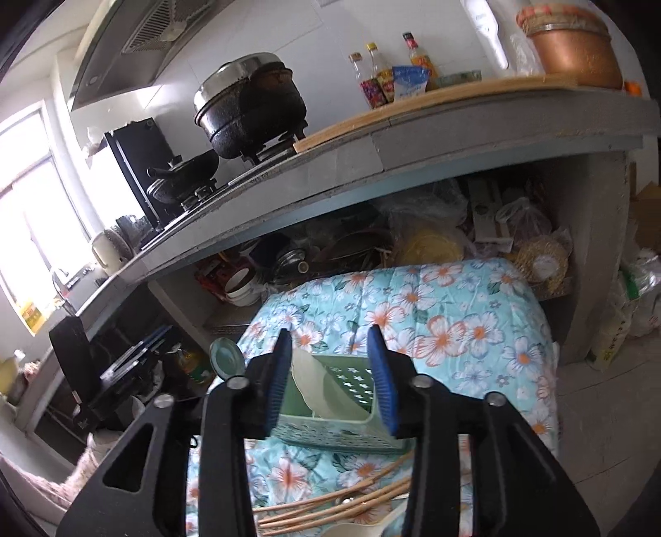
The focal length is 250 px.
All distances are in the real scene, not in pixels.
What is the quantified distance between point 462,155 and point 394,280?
0.237 metres

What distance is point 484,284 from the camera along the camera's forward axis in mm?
341

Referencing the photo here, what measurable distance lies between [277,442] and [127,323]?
1328 mm

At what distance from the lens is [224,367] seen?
0.268 metres

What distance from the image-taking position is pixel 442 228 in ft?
1.763

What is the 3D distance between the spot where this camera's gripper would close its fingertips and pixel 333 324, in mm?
312

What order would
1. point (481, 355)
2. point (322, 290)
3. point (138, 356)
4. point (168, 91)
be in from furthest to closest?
point (168, 91) → point (322, 290) → point (481, 355) → point (138, 356)

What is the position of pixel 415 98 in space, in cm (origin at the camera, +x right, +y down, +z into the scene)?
(11.2, -22.0, 25.2)

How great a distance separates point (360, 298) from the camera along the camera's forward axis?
44.0 centimetres

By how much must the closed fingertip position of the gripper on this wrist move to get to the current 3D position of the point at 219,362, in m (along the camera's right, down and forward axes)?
(-0.127, 0.068, 0.137)

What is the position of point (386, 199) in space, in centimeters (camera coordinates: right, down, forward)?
(12.5, -15.5, 51.2)

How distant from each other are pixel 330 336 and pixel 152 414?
14.58 inches

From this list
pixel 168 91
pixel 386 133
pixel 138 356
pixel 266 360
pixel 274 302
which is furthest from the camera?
pixel 168 91

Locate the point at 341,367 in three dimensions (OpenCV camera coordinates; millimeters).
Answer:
(13, 86, 221)

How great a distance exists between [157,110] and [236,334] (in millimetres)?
1242

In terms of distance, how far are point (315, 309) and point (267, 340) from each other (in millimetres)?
115

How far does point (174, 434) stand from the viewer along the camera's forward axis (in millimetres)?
57

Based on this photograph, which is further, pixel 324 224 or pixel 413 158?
pixel 324 224

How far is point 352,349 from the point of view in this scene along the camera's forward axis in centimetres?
38.2

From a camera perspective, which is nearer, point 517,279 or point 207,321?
point 517,279

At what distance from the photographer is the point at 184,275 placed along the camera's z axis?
0.971 meters

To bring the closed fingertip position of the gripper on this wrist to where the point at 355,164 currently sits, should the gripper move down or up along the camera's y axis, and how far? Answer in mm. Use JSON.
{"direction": "up", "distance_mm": 191}

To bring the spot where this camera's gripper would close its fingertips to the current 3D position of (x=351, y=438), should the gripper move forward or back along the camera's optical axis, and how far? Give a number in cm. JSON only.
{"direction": "forward", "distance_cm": 7.9}

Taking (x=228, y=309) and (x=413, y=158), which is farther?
(x=228, y=309)

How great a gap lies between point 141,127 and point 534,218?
5.378ft

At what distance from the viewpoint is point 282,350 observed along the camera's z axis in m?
0.106

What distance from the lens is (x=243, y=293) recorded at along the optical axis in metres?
0.902
